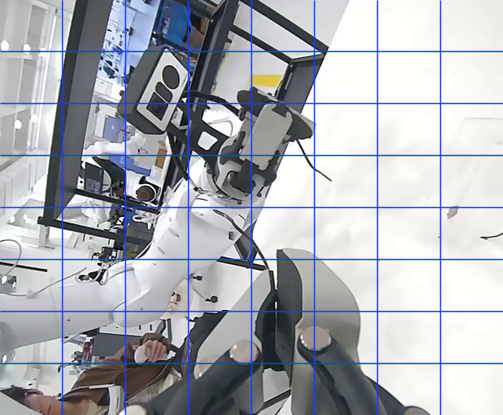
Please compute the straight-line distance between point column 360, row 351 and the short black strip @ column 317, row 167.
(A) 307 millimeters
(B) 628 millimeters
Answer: A
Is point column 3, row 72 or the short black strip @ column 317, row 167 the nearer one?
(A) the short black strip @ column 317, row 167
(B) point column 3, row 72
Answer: A
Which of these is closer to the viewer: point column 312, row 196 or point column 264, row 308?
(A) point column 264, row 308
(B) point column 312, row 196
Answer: A
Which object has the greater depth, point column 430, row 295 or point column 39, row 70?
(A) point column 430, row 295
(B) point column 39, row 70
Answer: B
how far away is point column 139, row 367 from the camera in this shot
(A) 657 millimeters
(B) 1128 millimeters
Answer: B
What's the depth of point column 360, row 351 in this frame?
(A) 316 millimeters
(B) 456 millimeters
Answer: A
